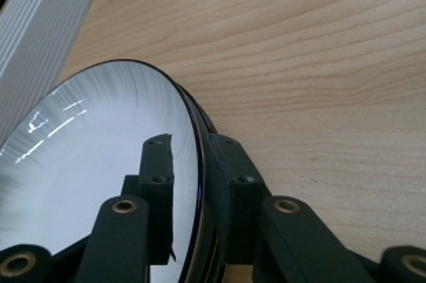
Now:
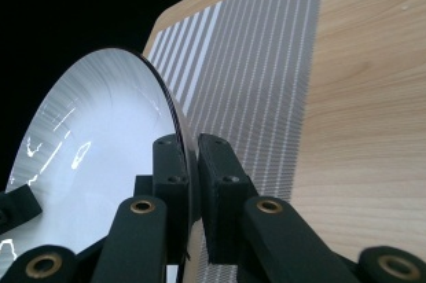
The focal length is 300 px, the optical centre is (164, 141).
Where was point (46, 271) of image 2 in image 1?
on the gripper
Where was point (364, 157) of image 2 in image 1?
[96, 52]
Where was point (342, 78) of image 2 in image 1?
[104, 6]
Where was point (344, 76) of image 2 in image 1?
[105, 4]
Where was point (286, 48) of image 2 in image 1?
out of view
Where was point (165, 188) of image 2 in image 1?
on the gripper
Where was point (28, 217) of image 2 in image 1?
moved
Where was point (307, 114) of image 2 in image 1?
[80, 33]
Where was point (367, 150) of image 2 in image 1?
[99, 48]
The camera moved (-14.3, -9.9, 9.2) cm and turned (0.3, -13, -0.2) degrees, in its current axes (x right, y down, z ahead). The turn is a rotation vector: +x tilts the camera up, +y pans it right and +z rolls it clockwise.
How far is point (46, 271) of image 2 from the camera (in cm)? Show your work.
Match in image 1: it moves with the camera, so can't triangulate
Depth ≈ 5.5 cm
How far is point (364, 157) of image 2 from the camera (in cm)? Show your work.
Match in image 1: (96, 52)
Lens distortion: small
Corrected for the turn = (96, 52) rotated by (-0.3, 13, 0.2) degrees = (166, 56)
Parallax in x = 166 - 364 = -198 px
Pixels from centre = 166 - 164 = 2 px
Depth = (focal length · move right - pixels from centre · move ahead) / parallax = (300 · (-14.3) - 2 · 9.2) / (-198) = (-4290 - 18.4) / (-198) = -4308.4 / (-198) = 21.8 cm
